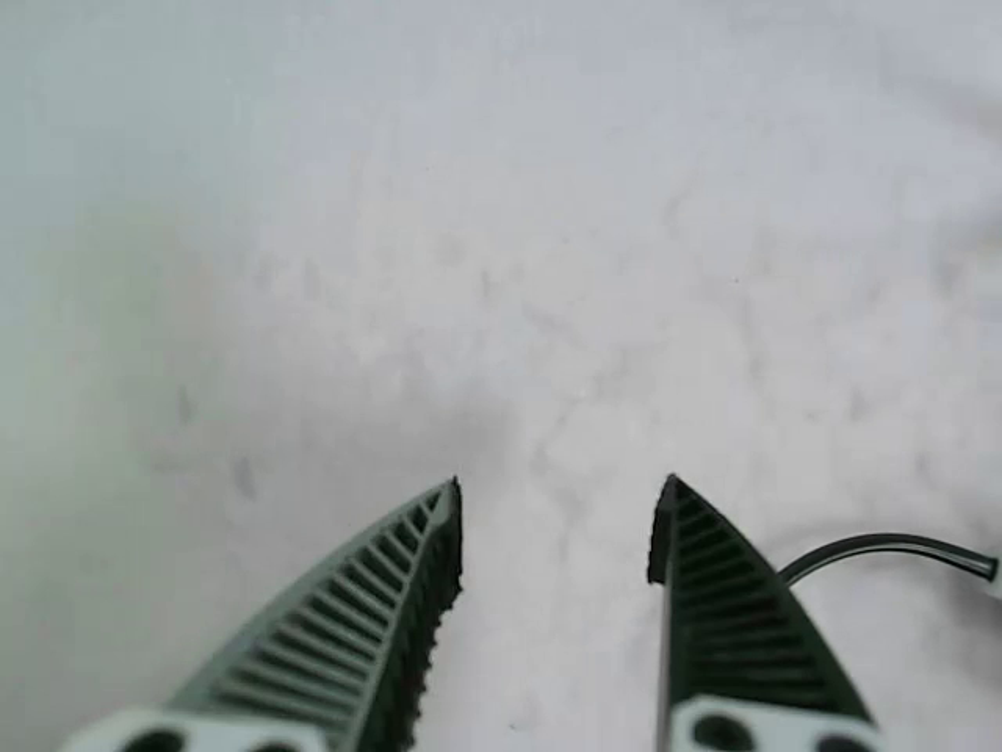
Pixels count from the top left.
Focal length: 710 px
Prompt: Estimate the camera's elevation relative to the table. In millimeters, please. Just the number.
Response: 185

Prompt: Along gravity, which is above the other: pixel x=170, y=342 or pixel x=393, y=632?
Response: pixel x=393, y=632

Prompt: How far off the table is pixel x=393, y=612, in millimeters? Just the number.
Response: 85

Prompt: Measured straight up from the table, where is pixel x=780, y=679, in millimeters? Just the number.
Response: 88

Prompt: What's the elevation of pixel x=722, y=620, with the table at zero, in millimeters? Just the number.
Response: 79

